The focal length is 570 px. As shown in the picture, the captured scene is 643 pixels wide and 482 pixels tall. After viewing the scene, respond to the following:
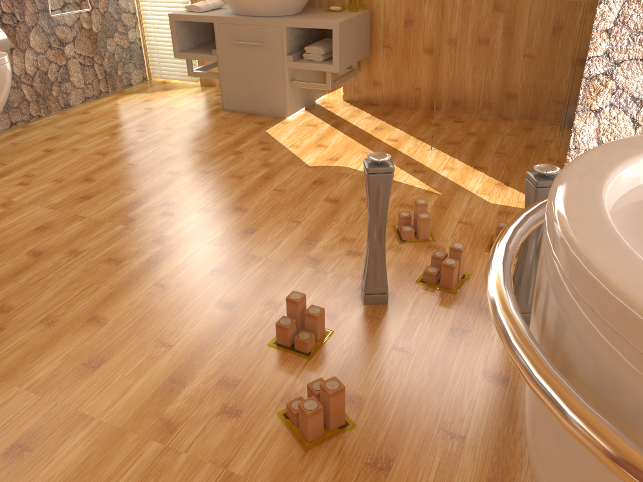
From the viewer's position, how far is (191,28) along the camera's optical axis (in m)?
3.69

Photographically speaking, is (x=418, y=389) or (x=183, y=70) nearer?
(x=418, y=389)

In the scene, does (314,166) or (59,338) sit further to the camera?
(314,166)

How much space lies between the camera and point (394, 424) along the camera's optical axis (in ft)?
4.50

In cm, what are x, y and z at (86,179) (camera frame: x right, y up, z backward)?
(-112, 29, -272)

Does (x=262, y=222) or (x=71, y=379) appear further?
(x=262, y=222)

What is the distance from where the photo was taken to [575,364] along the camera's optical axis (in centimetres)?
73

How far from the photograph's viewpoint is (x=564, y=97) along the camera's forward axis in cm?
315

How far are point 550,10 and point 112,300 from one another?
8.06 ft

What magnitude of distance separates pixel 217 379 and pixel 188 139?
1.99m

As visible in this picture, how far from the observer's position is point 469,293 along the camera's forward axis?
184cm

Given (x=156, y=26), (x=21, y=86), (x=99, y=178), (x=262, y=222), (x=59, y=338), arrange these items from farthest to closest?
(x=156, y=26), (x=21, y=86), (x=99, y=178), (x=262, y=222), (x=59, y=338)

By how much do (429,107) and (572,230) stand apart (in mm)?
2995

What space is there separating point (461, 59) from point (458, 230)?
3.26ft

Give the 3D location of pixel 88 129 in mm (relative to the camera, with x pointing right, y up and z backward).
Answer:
(-1377, 659, -3387)

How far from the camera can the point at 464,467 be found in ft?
4.14

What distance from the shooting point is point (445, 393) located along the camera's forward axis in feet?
4.78

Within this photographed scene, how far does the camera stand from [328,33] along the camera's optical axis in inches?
144

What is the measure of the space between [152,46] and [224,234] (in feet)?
8.74

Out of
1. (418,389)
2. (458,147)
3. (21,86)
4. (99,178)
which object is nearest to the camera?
(418,389)

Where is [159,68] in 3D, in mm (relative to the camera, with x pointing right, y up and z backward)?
(-1264, 1345, -4478)

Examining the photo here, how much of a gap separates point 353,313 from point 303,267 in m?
0.31

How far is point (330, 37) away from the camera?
3.68 metres
